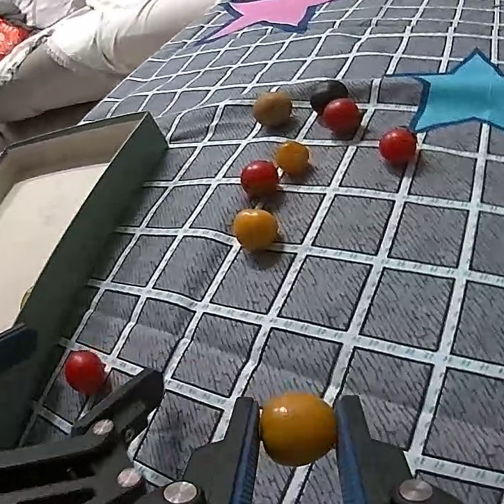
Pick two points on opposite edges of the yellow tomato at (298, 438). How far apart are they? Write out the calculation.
True size ~ 2.1 cm
Endpoints: (298, 391), (298, 466)
Apparent size = 466 - 391 = 75 px
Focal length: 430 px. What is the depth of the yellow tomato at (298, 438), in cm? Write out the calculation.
Distance from the camera = focal length * true size / apparent size = 430 * 2.1 / 75 = 12.0 cm
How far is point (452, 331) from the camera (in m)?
0.17
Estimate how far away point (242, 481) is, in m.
0.09
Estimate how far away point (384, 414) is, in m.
0.16
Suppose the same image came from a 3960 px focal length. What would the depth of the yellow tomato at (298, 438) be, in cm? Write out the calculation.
Distance from the camera = focal length * true size / apparent size = 3960 * 2.1 / 75 = 110.9 cm
